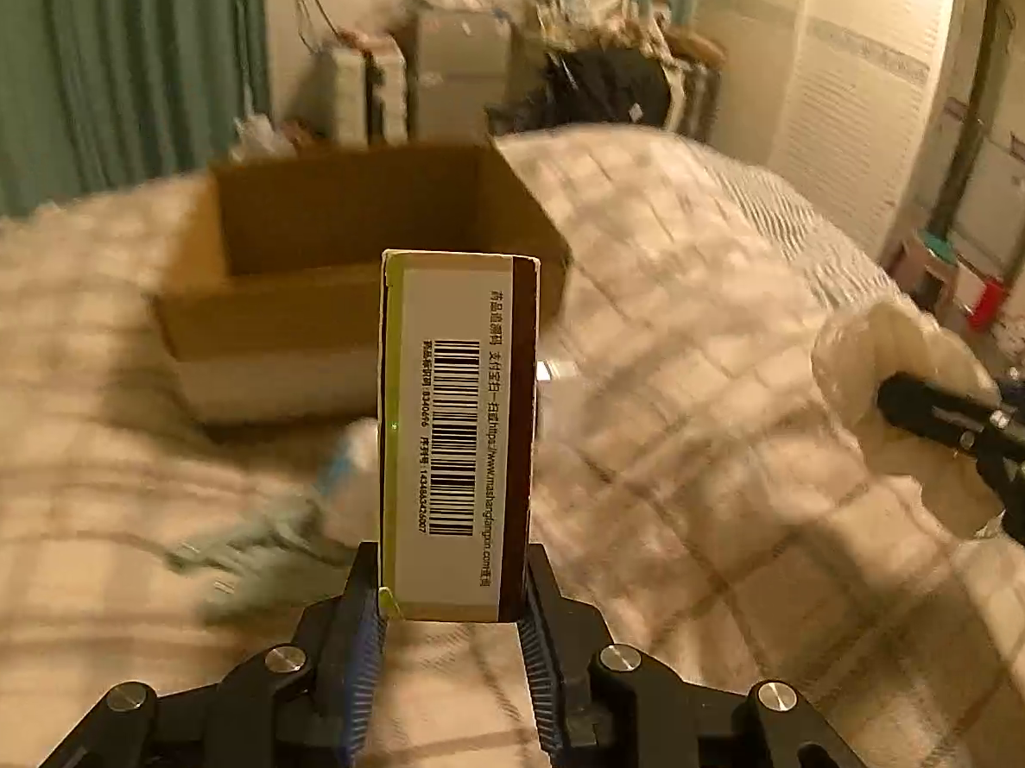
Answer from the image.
**If the white fluffy cloth located at (x=864, y=346) is the target, which direction of camera turn would worsen the aim, left or right?**
left

**If the white fluffy cloth located at (x=864, y=346) were pushed to the left in the image, would it end up nearer the photo's centre?**
yes

